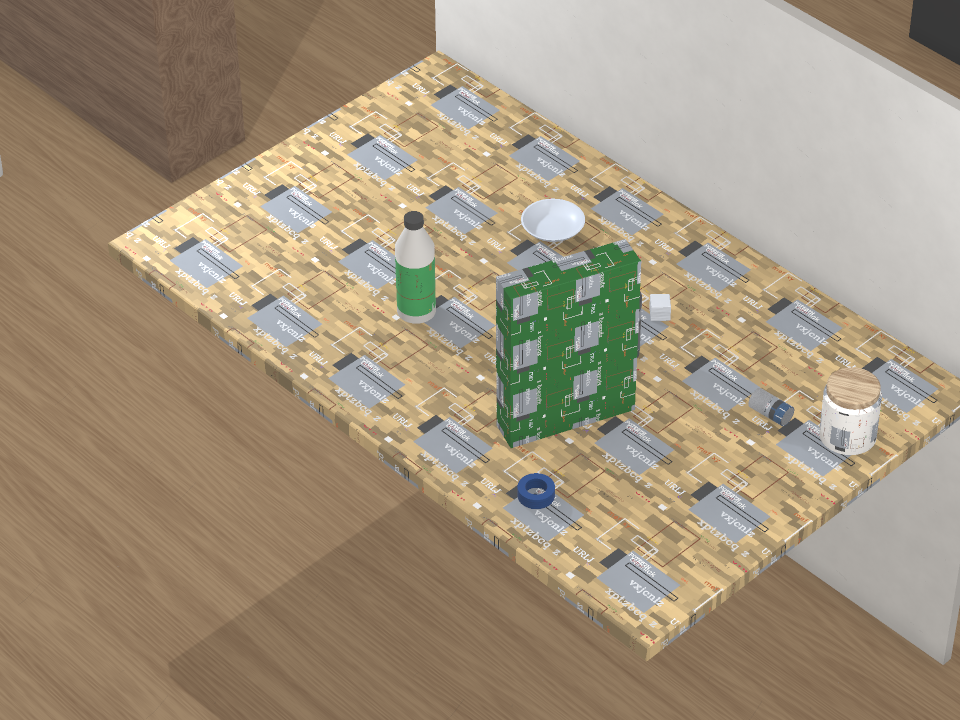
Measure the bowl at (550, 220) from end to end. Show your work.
Real size ≈ 10.1 cm
Opposite edges: (521, 220), (584, 220)
Size in the image = 584 − 521 = 63 px
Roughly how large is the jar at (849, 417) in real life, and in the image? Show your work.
Real size ≈ 12.8 cm
Opposite edges: (845, 454), (856, 368)
Size in the image = √((856 − 845)² + (454 − 368)²) = 87 px
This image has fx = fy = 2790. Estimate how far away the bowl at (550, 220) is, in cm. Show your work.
Depth = focal length × real size ÷ size in the image = 2790 × 10.1 ÷ 63 = 447.3 cm
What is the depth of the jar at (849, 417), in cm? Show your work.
Depth = focal length × real size ÷ size in the image = 2790 × 12.8 ÷ 87 = 410.5 cm
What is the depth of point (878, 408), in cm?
404.2
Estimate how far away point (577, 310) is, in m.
3.969
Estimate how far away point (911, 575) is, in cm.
455.2
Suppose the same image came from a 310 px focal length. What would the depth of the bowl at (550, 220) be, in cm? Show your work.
Depth = focal length × real size ÷ size in the image = 310 × 10.1 ÷ 63 = 49.7 cm
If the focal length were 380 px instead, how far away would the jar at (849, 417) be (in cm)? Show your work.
Depth = focal length × real size ÷ size in the image = 380 × 12.8 ÷ 87 = 55.9 cm
